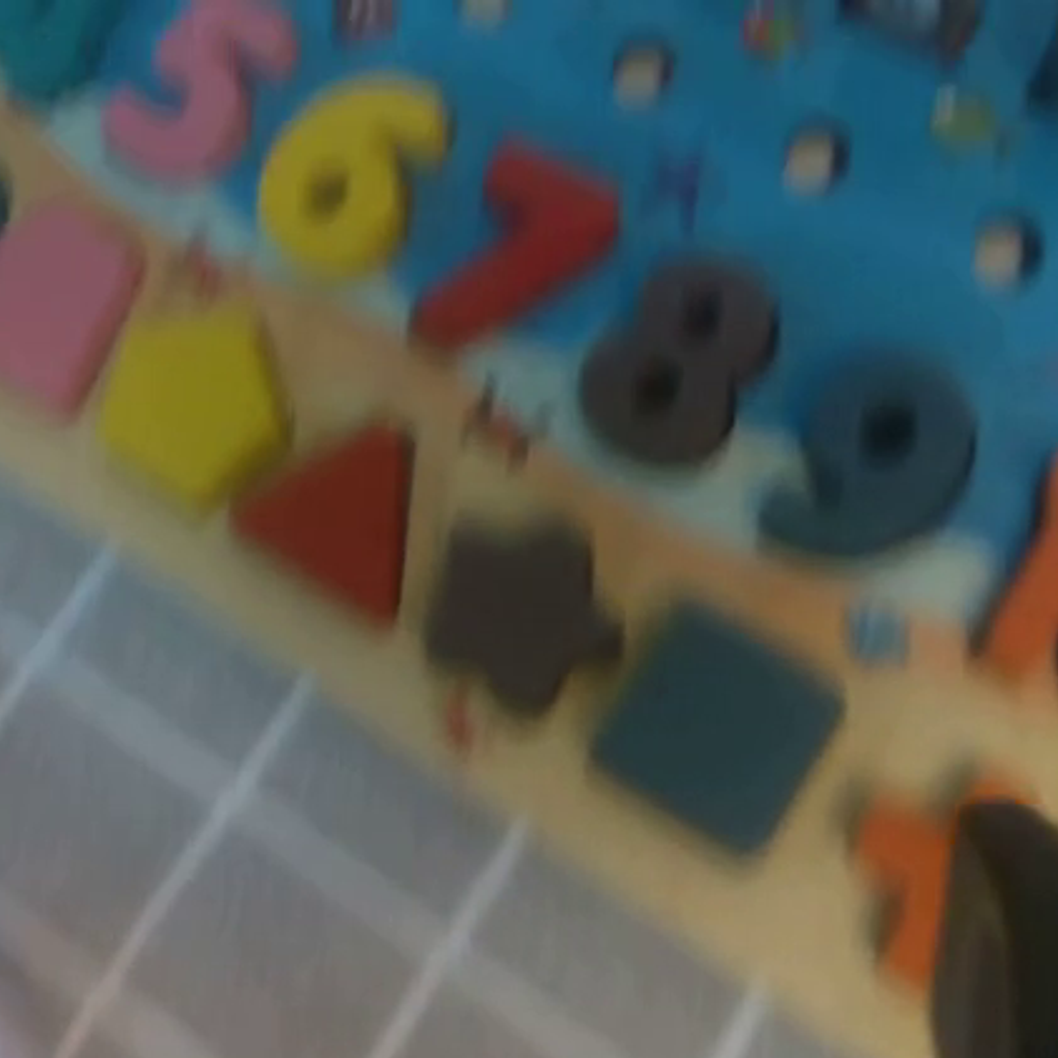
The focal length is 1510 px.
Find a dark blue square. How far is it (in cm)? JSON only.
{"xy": [717, 717], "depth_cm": 26.4}
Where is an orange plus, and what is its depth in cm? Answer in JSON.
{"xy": [898, 870], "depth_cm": 24.9}
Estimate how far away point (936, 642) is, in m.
0.263
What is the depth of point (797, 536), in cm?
27.1
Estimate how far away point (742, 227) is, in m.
0.290
